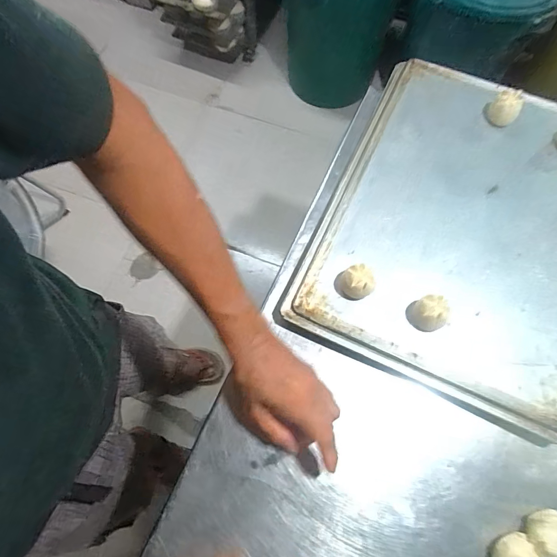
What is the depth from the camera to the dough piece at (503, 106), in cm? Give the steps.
Edges: (484, 108), (522, 108)
True span across the view ≈ 5.3 cm
Span in pixels = 522 - 484 = 38 px
Focal length ≈ 380 px
Depth = focal length × true span / span in pixels = 380 × 5.3 / 38 = 53.0 cm
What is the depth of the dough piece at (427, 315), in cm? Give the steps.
Edges: (405, 313), (450, 313)
True span across the view ≈ 5.1 cm
Span in pixels = 450 - 405 = 45 px
Depth = focal length × true span / span in pixels = 380 × 5.1 / 45 = 43.1 cm
